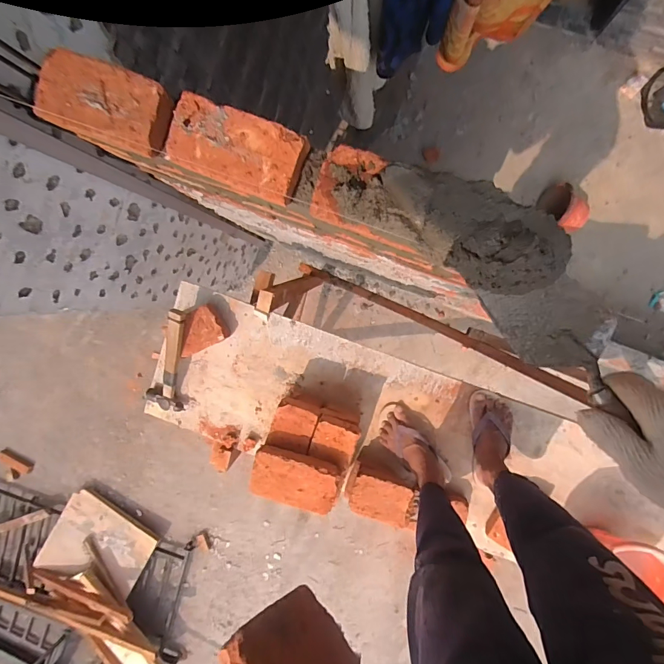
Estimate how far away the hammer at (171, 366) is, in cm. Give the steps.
Edges: (171, 309), (166, 410)
True size across the line of sight ≈ 27.0 cm
Size in pixels = sqrt((171 - 166)^2 + (410 - 309)^2) = 101 px
Focal length ≈ 400 px
Depth = focal length * true size / size in pixels = 400 * 27.0 / 101 = 106.9 cm
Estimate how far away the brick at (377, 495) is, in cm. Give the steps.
Edges: (347, 484), (417, 508)
True size across the line of sight ≈ 18.5 cm
Size in pixels = sqrt((417 - 347)^2 + (508 - 484)^2) = 74 px
Depth = focal length * true size / size in pixels = 400 * 18.5 / 74 = 100.0 cm
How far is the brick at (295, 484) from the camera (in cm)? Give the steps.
Edges: (252, 466), (338, 493)
True size across the line of sight ≈ 20.9 cm
Size in pixels = sqrt((338 - 252)^2 + (493 - 466)^2) = 90 px
Depth = focal length * true size / size in pixels = 400 * 20.9 / 90 = 92.9 cm
